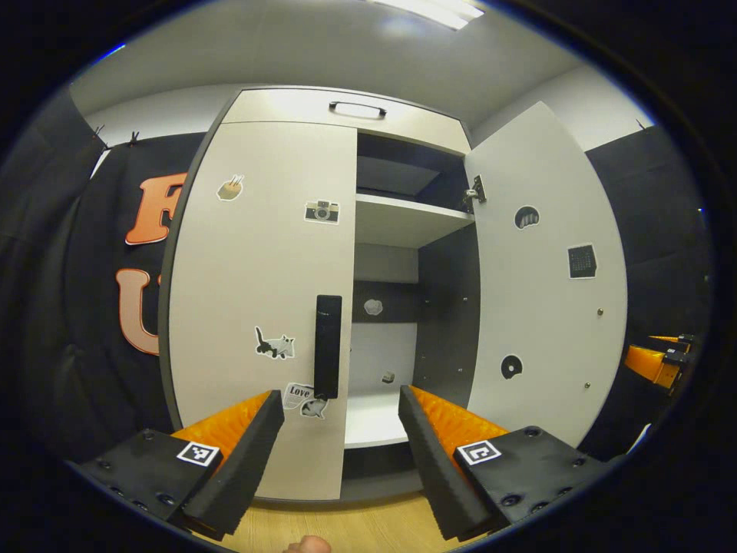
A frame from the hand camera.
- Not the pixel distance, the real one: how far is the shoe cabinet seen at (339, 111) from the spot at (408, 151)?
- approx. 6.7 inches
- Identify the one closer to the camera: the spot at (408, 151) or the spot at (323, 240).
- the spot at (323, 240)
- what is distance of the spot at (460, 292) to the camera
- approx. 19.3 inches
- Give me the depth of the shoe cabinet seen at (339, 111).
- approx. 14.9 inches
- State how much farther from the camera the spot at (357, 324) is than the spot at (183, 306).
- approx. 15.4 inches
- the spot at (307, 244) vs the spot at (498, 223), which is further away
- the spot at (498, 223)
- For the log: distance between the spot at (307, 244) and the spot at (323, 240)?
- approx. 0.9 inches
